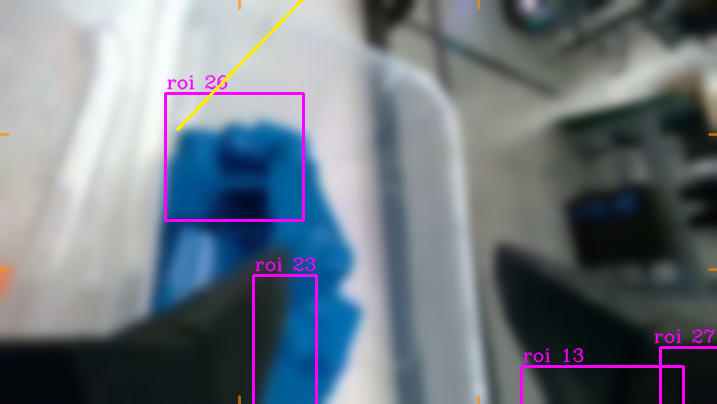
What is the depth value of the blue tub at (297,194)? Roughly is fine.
About 234mm.
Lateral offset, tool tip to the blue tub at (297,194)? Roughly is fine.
Best guess: 49mm left.
